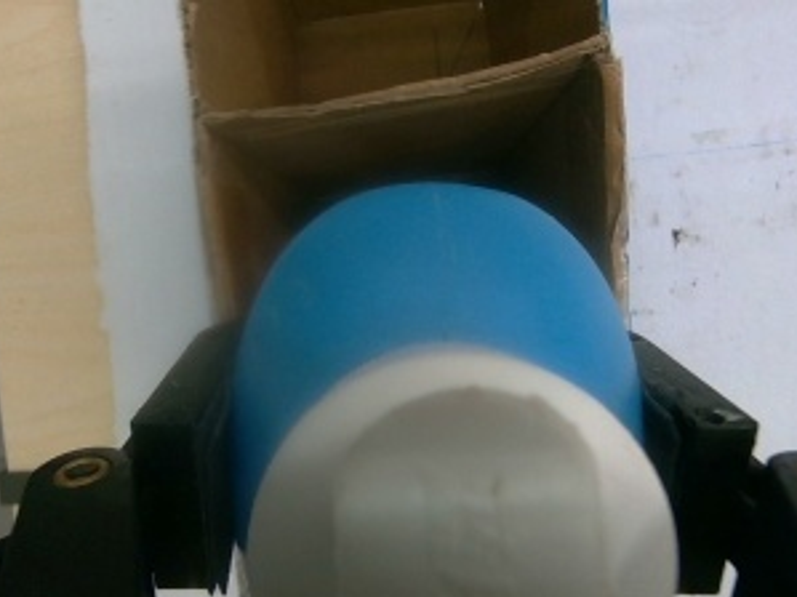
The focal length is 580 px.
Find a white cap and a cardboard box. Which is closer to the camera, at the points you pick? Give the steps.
White cap: at (462, 518), depth ≈ 5.5 cm
Cardboard box: at (307, 129), depth ≈ 15.0 cm
Depths: 5.5 < 15.0
Closer: white cap
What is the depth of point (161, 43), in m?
0.32
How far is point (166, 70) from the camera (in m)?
0.32
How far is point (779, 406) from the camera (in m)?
0.29
